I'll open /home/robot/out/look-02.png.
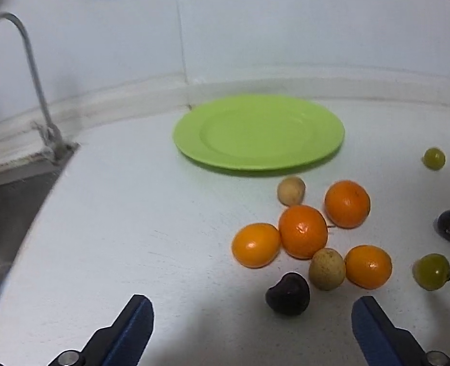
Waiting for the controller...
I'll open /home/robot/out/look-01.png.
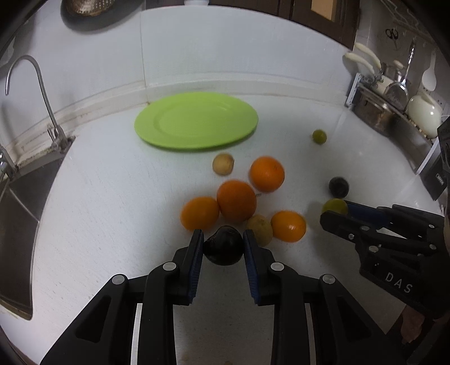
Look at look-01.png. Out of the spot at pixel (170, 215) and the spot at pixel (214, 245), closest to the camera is the spot at pixel (214, 245).
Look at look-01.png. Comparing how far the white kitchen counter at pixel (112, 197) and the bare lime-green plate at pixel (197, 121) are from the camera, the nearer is the white kitchen counter.
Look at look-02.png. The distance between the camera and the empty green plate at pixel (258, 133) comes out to 38.6 cm.
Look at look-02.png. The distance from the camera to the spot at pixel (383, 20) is 42.3 cm.
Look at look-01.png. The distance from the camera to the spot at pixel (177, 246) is 15.1 cm.
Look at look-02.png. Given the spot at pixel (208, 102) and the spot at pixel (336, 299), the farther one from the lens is the spot at pixel (208, 102).
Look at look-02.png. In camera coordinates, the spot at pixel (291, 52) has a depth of 46.4 cm.
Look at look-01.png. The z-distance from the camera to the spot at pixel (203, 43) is 28.8 cm.
